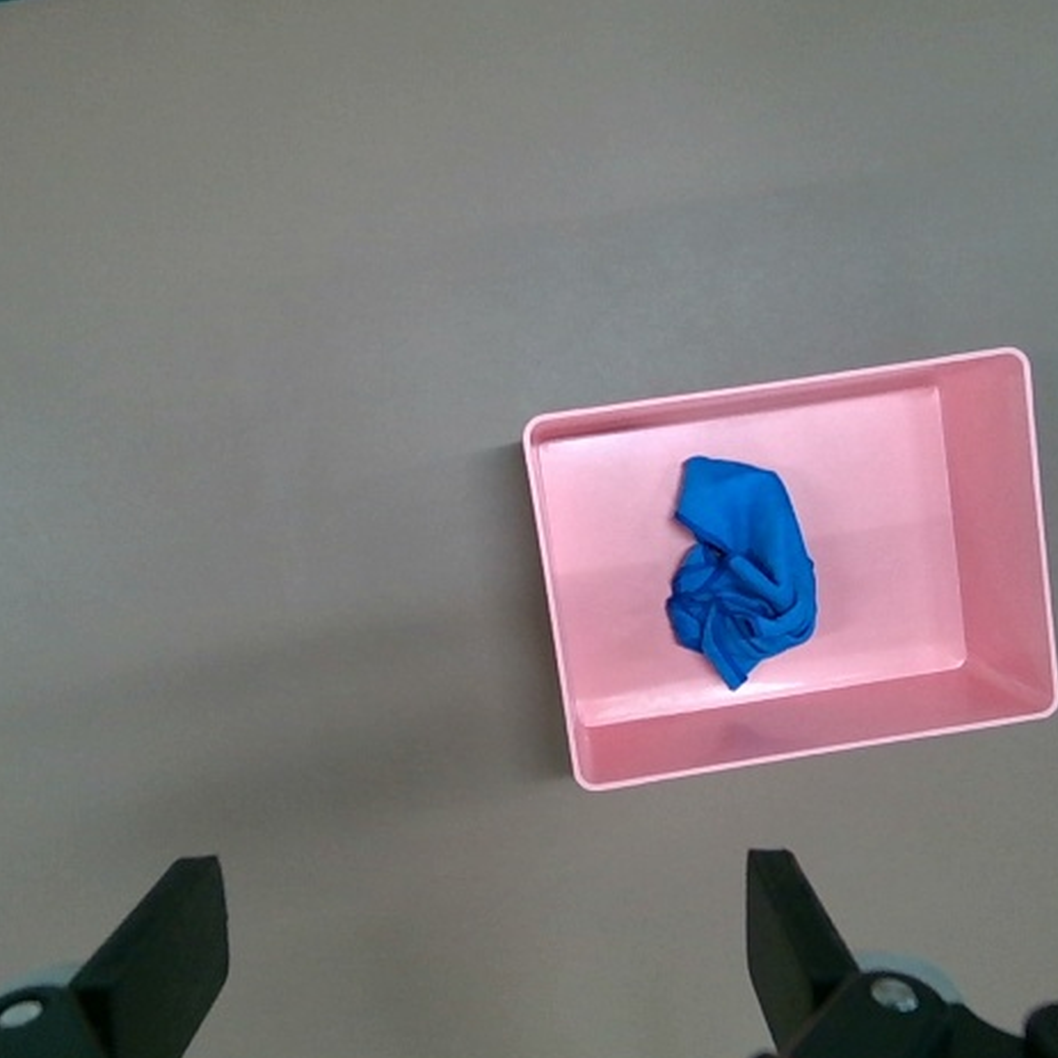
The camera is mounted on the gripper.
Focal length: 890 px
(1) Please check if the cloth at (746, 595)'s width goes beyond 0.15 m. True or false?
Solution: false
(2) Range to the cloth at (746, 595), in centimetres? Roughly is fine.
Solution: 61 cm
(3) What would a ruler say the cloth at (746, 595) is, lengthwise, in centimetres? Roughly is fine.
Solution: 16 cm
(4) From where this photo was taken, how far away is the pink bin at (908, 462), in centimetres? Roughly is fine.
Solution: 65 cm
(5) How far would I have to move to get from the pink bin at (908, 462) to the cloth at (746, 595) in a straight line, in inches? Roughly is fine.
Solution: 6 in
